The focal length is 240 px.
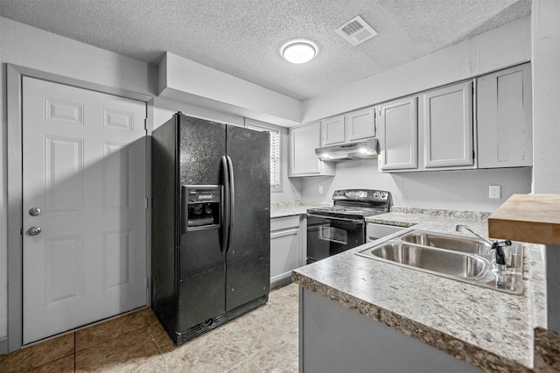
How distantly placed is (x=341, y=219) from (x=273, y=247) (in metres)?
0.84

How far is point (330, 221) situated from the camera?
2.87 meters

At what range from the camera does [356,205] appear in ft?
10.8

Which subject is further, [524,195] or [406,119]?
[406,119]

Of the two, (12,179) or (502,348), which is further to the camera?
(12,179)

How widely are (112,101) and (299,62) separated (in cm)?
184

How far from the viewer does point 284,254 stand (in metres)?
2.90

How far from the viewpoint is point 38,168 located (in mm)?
1956

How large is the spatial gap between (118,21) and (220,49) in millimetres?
794

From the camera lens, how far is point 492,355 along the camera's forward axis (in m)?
0.48

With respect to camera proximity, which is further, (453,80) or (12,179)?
(453,80)

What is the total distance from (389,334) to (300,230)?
7.94ft

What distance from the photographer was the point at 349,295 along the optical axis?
741 millimetres

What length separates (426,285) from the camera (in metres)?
0.80

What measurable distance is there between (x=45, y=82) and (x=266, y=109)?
2.11 metres

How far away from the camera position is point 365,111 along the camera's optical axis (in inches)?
115

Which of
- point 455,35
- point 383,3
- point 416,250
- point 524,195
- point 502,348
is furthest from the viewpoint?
point 455,35

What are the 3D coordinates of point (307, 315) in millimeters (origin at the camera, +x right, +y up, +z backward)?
(105, -489, -921)

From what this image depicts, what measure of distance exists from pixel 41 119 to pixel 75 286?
1.43m

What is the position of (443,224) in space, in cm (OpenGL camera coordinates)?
(131, -31, -195)

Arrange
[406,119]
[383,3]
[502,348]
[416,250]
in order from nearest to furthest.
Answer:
[502,348] < [416,250] < [383,3] < [406,119]

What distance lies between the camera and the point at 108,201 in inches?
90.0

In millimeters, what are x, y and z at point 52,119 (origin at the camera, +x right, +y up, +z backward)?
(-1894, 558, -2025)
